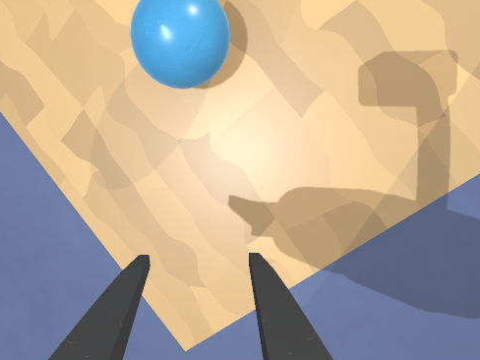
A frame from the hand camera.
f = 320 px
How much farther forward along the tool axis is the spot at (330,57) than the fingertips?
0.090 metres
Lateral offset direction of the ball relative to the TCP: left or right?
left
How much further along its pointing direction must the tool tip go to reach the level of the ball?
0.057 metres
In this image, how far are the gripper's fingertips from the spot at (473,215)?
0.167 metres
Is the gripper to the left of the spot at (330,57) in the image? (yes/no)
yes
